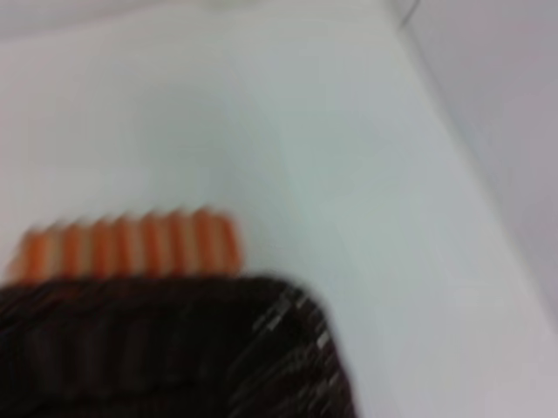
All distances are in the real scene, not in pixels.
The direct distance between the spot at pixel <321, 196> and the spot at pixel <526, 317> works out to 20.7 cm.
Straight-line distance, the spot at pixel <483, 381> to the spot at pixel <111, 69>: 41.4 cm.
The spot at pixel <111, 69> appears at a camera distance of 47.9 cm.
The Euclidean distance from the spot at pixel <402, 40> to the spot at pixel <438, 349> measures 33.5 cm.
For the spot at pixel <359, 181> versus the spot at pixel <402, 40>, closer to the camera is the spot at pixel <359, 181>.
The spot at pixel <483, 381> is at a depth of 42.4 cm.
